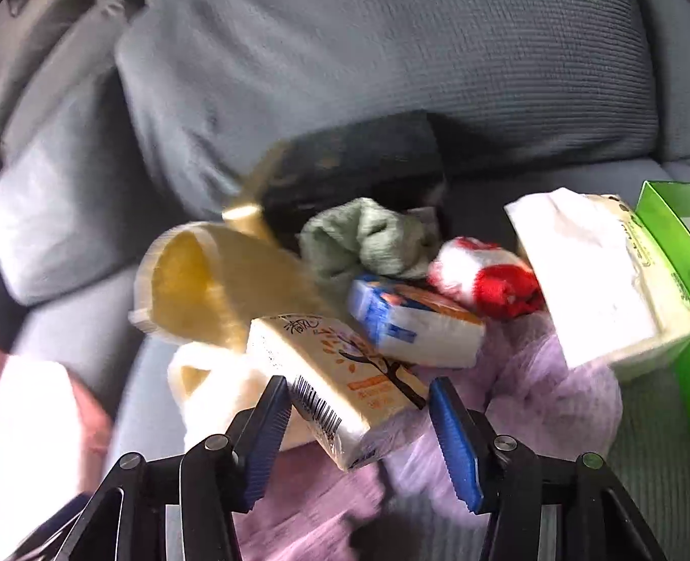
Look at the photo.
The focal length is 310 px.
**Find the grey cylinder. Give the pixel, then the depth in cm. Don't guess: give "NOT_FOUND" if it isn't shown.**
NOT_FOUND

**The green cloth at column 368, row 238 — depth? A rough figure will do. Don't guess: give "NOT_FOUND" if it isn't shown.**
Approx. 17 cm

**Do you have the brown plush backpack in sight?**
No

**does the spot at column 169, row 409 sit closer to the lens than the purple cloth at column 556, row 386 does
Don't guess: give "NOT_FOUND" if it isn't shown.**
No

